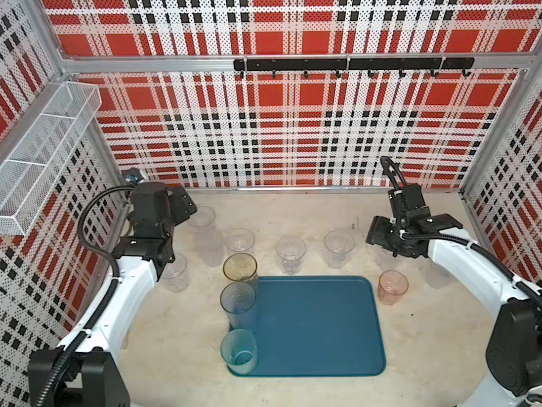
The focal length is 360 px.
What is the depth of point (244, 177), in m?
1.268
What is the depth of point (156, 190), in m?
0.635
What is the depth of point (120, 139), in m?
1.112
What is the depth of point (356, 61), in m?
0.907
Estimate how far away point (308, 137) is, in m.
1.134
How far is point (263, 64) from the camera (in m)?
0.899
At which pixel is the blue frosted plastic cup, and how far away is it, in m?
(238, 298), 0.893 m
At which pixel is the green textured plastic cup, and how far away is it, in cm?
(239, 349), 87.1 cm
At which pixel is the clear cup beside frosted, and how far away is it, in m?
(240, 239), 1.065 m
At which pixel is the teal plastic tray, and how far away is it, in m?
(334, 328), 0.916 m
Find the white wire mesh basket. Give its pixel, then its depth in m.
(11, 202), 0.694 m
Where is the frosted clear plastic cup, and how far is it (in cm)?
(208, 241), 99.2 cm
